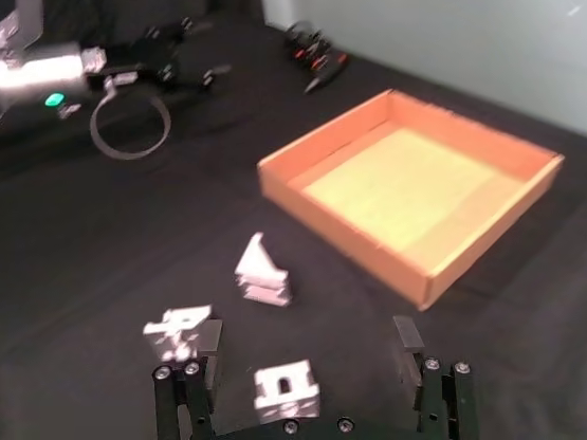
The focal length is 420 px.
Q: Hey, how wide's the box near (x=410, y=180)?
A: 8.1 inches.
